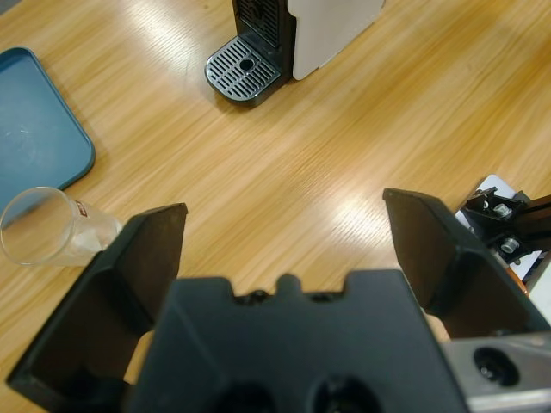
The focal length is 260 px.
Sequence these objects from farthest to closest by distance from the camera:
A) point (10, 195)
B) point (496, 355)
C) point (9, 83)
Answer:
1. point (9, 83)
2. point (10, 195)
3. point (496, 355)

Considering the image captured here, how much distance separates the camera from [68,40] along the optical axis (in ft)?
1.173

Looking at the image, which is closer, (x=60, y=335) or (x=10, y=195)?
(x=60, y=335)

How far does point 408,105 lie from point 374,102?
0.157 ft

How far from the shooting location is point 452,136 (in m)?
0.351

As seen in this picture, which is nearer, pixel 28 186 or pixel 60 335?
pixel 60 335

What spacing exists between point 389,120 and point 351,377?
37.7 cm

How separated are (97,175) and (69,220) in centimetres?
6.3

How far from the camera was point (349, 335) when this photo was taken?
5.0 cm

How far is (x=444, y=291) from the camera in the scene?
0.079 meters

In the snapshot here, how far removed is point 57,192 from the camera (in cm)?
23.3

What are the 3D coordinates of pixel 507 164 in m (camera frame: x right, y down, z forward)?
(0.309, -0.080, 0.345)

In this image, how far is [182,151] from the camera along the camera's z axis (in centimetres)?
33.3

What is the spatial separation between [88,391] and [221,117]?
339 mm

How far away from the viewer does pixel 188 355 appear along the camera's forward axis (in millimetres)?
48

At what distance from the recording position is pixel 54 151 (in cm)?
32.2

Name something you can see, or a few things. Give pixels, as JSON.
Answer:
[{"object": "clear glass", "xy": [51, 229]}]

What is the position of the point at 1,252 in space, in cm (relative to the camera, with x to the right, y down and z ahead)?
(-33.8, 3.6, 29.7)
